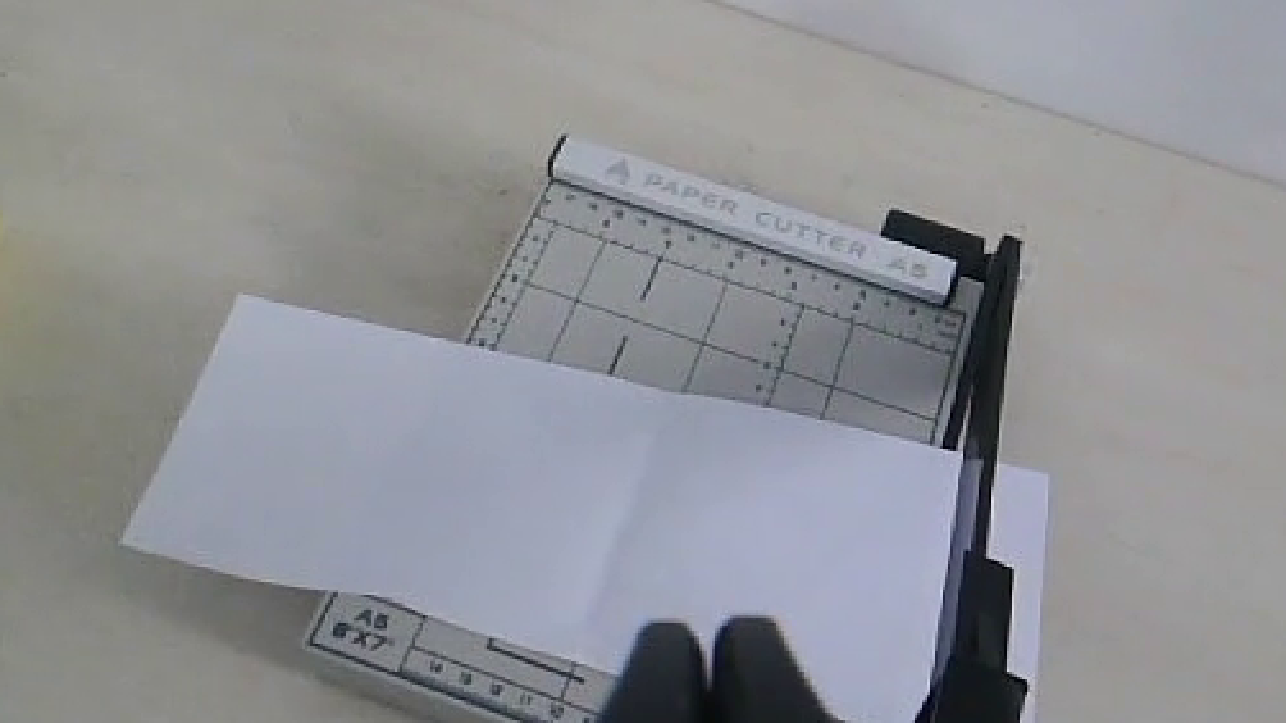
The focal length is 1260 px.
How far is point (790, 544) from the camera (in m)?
0.434
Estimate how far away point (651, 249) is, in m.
0.491
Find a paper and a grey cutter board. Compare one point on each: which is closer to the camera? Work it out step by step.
Paper: at (541, 503), depth ≈ 43.2 cm
Grey cutter board: at (616, 285), depth ≈ 48.1 cm
Compare the depths: 43.2 < 48.1
Closer: paper
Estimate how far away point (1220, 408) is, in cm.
52.3
